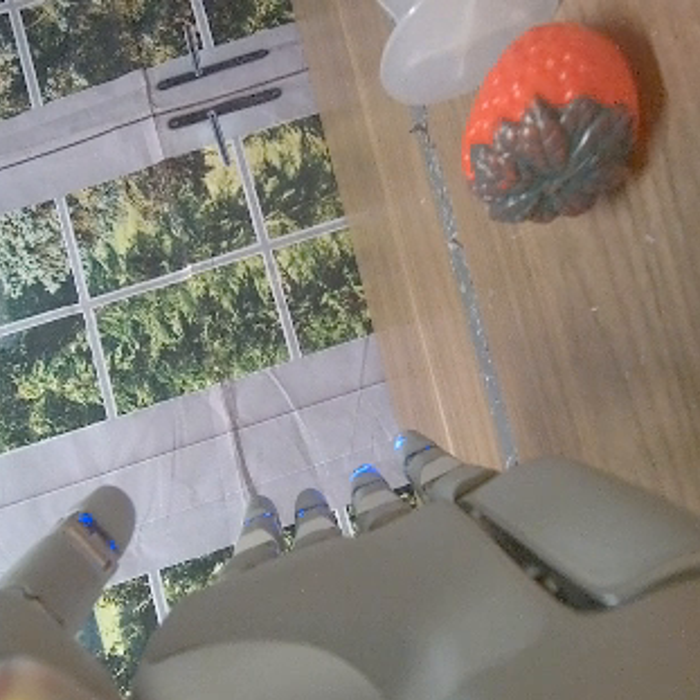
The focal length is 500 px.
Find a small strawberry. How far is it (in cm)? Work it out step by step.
Location: (550, 131)
Endpoints: (473, 107), (633, 144)
Size in pixels = sqrt((633 - 473)**2 + (144 - 107)**2) = 164 px
Actual size ~ 3.8 cm
Distance from the camera = focal length * actual size / size in pixels = 500 * 3.8 / 164 = 11.6 cm
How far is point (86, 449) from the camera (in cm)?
51.3
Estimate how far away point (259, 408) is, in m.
0.520
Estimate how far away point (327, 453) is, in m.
0.518
